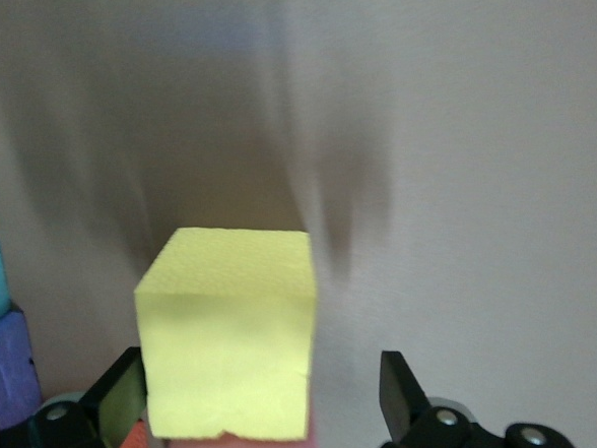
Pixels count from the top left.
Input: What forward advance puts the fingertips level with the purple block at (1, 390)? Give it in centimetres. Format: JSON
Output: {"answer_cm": 1.4}
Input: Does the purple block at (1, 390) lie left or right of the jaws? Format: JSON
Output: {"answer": "left"}
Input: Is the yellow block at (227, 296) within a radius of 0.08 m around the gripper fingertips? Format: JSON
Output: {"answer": true}
